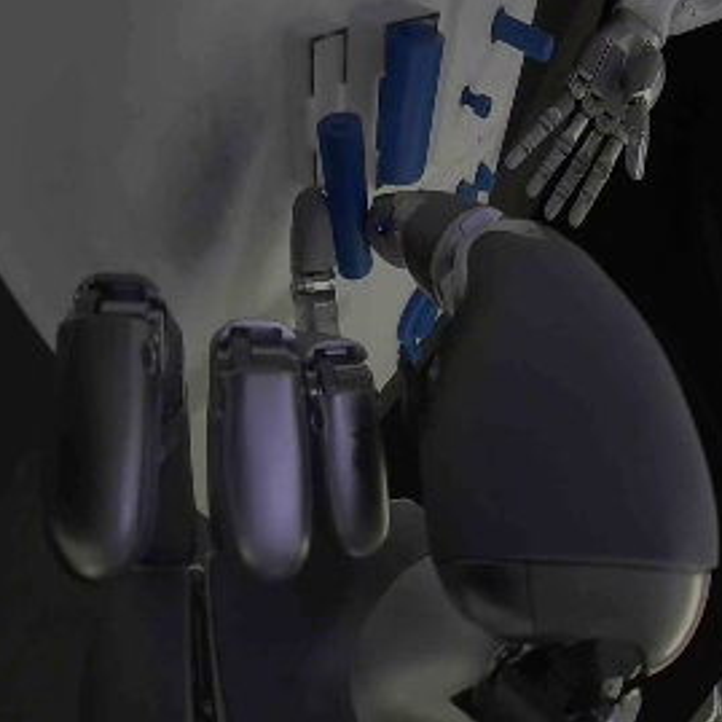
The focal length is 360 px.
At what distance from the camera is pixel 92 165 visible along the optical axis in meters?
0.085

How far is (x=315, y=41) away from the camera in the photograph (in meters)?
0.113

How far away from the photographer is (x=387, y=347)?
359 millimetres

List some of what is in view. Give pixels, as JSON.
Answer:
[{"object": "small blue peg", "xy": [344, 175]}]

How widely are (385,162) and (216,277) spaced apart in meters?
0.091

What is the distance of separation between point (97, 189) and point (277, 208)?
0.082 meters

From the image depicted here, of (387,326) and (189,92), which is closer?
(189,92)

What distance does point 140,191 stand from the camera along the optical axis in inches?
4.04

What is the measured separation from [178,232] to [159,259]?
0.011m

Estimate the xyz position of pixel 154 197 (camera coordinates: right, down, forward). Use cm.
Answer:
(-7.2, -4.2, 10.7)

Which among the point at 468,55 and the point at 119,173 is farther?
the point at 468,55

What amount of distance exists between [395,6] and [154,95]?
11.9 centimetres

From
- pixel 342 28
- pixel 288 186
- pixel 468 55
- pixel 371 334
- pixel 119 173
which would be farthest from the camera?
pixel 371 334

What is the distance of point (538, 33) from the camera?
6.92 inches

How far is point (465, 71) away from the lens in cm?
20.7

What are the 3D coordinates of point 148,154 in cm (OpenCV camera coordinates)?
(-7.0, -5.1, 9.8)

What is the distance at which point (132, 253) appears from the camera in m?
0.111

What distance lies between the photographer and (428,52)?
12.7 centimetres
